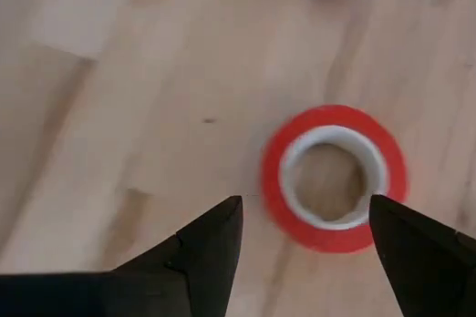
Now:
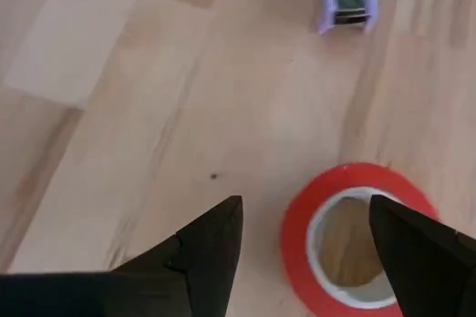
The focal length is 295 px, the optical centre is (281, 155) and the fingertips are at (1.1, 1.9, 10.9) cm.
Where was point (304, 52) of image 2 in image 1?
[295, 10]
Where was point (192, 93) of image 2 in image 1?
[191, 46]
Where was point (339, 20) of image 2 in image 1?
out of view
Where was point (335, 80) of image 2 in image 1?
[322, 36]
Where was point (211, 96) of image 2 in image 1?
[208, 49]
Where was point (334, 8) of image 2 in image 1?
out of view
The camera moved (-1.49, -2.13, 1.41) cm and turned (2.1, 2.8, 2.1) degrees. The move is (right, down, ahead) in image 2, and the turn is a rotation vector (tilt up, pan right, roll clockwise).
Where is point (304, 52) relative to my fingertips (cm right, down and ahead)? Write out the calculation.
In image 1: (295, 10)
Lens distortion: small
Corrected for the turn = (295, 10) rotated by (-2.1, -2.8, -2.1) degrees = (275, 23)
Shift in x = 275 − 304 = -29 px
Pixels from centre = 275 − 281 = -6 px
Depth = (focal length × move right − pixels from centre × move ahead) ÷ shift = (295 × (-1.49) − (-6) × 1.41) ÷ (-29) = (-439.55 − (-8.46)) ÷ (-29) = -431.09 ÷ (-29) = 14.9 cm
Right of the camera = (x − centre x) × depth ÷ focal length = (304 − 281) × 14.9 ÷ 295 = 1.2 cm
Down from the camera = (y − centre y) × depth ÷ focal length = (52 − 155) × 14.9 ÷ 295 = -5.2 cm
Offset = (right, down, depth) − fingertips = (1.2, -5.2, 14.9) − (1.1, 1.9, 10.9) = (0.1, -7.1, 4.0) cm
Would closing now pinch that exact spot? no
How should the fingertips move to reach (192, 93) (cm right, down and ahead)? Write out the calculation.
In image 1: (191, 46)
Lens distortion: small
Corrected for the turn = (191, 46) rotated by (-2.1, -2.8, -2.1) degrees = (172, 60)
Shift in y = 60 − 93 = -33 px
Pixels from centre = 60 − 155 = -95 px
Depth = (focal length × move down − pixels from centre × move ahead) ÷ shift = (295 × (-2.13) − (-95) × 1.41) ÷ (-33) = (-628.35 − (-133.95)) ÷ (-33) = -494.4 ÷ (-33) = 15.0 cm
Right of the camera = (x − centre x) × depth ÷ focal length = (192 − 281) × 15.0 ÷ 295 = -4.5 cm
Down from the camera = (y − centre y) × depth ÷ focal length = (93 − 155) × 15.0 ÷ 295 = -3.2 cm
Offset = (right, down, depth) − fingertips = (-4.5, -3.2, 15.0) − (1.1, 1.9, 10.9) = (-5.6, -5.1, 4.1) cm
Would closing now pinch that exact spot? no
